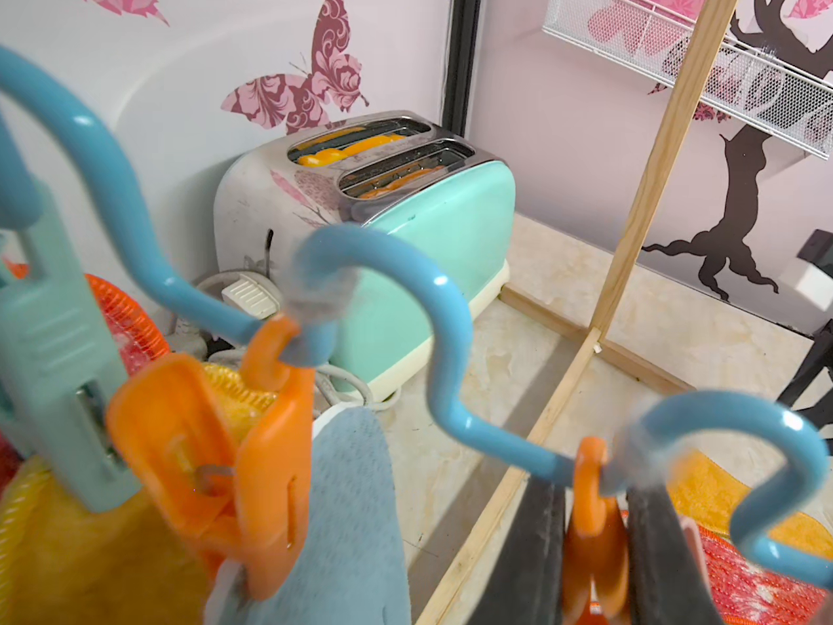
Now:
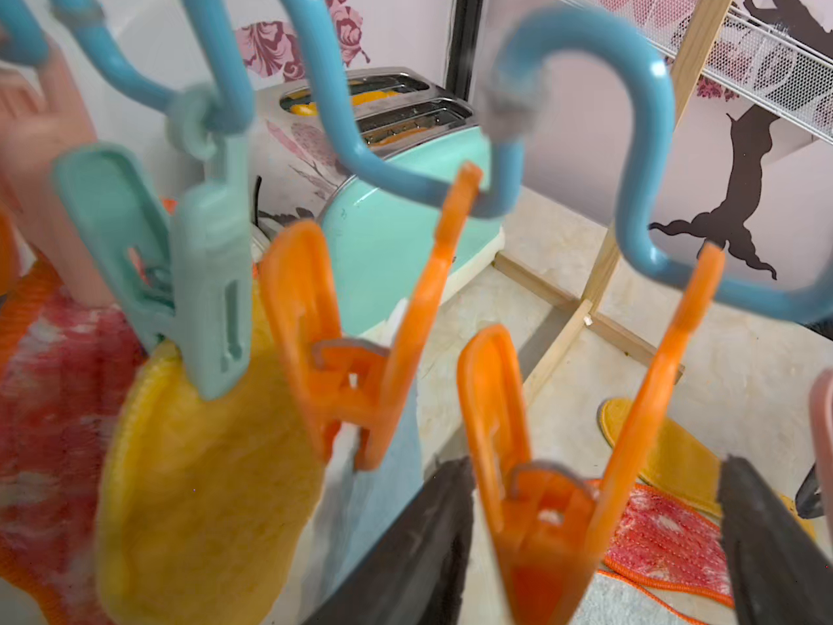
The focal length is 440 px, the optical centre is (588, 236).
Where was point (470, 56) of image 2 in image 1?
[465, 91]
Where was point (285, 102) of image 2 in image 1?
[292, 154]
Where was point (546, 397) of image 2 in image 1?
[562, 427]
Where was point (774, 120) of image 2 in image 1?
[767, 138]
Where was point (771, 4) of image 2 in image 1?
[756, 28]
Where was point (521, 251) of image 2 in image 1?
[526, 282]
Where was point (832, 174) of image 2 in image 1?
[825, 188]
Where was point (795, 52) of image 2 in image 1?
[783, 73]
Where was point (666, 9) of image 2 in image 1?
[655, 38]
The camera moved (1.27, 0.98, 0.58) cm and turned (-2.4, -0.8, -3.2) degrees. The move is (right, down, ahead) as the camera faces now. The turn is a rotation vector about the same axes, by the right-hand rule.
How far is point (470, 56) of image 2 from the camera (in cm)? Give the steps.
In image 1: (465, 91)
Lens distortion: small, but non-square pixels can throw off triangulation
Estimated depth ≈ 74.7 cm
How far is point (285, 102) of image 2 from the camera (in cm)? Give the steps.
In image 1: (292, 154)
Lens distortion: small, but non-square pixels can throw off triangulation
Estimated depth ≈ 38.3 cm
